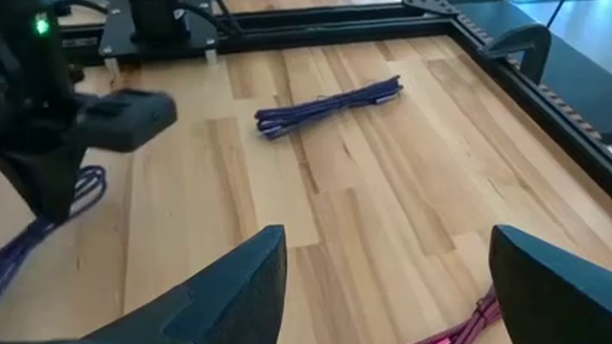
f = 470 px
I'd like to know which is nearer the camera: the spot at (531,140) or the spot at (557,15). Reply in plain English. Answer: The spot at (531,140), by the look of it.
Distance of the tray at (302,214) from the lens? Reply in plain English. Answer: The camera can't see the tray from here.
